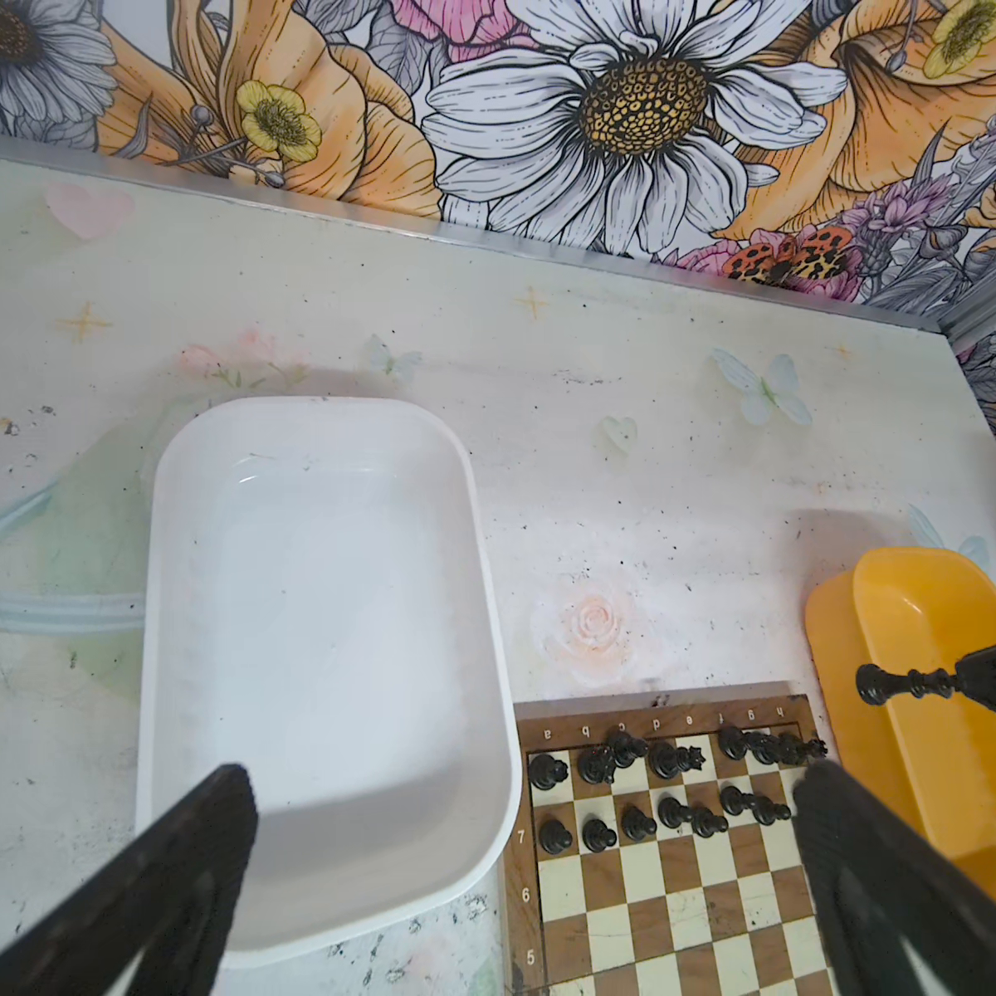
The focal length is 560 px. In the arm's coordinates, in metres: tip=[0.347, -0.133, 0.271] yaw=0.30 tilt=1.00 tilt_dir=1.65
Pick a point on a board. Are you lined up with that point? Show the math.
Board: pixel (679, 915)
Spot straight below the gripper: (375, 809)
Offset right in the image ≈ 0.176 m
Offset up in the image ≈ -0.052 m
Image right, in the arm's axes = (cos(yaw), sin(yaw)) = (cos(0.30), sin(0.30)) = (0.955, 0.296)
Image up, in the arm's axes = (-sin(yaw), cos(yaw)) = (-0.296, 0.955)
Move = offset right × image right + offset up × image up = 0.176 × (0.955, 0.296) + (-0.052) × (-0.296, 0.955) = (0.183, 0.002) m
New position = tip + move = (0.347, -0.133) + (0.183, 0.002) = (0.530, -0.131) m
Length of the move = √(0.183² + 0.002²) = 0.183 m
Lined up (within 0.02 m)? 0.183 ≥ 0.02, so no
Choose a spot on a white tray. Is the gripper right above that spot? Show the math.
White tray: pixel (325, 661)
Spot straight below the gripper: (375, 809)
Offset right in the image ≈ -0.037 m
Offset up in the image ≈ 0.071 m
Image right, in the arm's axes = (cos(yaw), sin(yaw)) = (cos(0.30), sin(0.30)) = (0.955, 0.296)
Image up, in the arm's axes = (-sin(yaw), cos(yaw)) = (-0.296, 0.955)
Move = offset right × image right + offset up × image up = -0.037 × (0.955, 0.296) + 0.071 × (-0.296, 0.955) = (-0.056, 0.057) m
New position = tip + move = (0.347, -0.133) + (-0.056, 0.057) = (0.291, -0.076) m
Length of the move = √((-0.056)² + 0.057²) = 0.080 m
Lined up (within 0.02 m)? 0.080 ≥ 0.02, so no
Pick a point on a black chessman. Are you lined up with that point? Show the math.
Black chessman: pixel (546, 773)
Spot straight below the gripper: (375, 809)
Offset right in the image ≈ 0.094 m
Offset up in the image ≈ 0.016 m
Image right, in the arm's axes = (cos(yaw), sin(yaw)) = (cos(0.30), sin(0.30)) = (0.955, 0.296)
Image up, in the arm's axes = (-sin(yaw), cos(yaw)) = (-0.296, 0.955)
Move = offset right × image right + offset up × image up = 0.094 × (0.955, 0.296) + 0.016 × (-0.296, 0.955) = (0.085, 0.043) m
New position = tip + move = (0.347, -0.133) + (0.085, 0.043) = (0.432, -0.090) m
Length of the move = √(0.085² + 0.043²) = 0.095 m
Lined up (within 0.02 m)? 0.095 ≥ 0.02, so no
